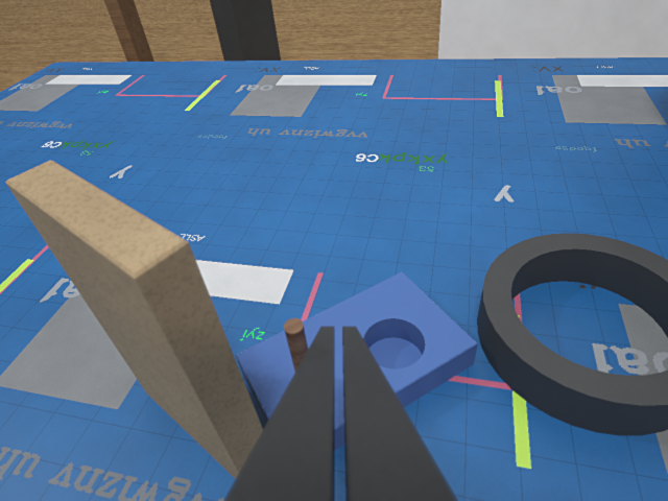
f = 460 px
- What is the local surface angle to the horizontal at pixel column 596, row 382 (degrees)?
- 0 deg
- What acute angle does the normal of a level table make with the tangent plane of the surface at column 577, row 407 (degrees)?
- 0 deg
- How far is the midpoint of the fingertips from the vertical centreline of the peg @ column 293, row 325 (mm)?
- 28 millimeters
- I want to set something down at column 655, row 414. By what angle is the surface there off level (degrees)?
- 90 deg
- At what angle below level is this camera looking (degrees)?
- 41 deg
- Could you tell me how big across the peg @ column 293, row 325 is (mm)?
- 8 millimeters
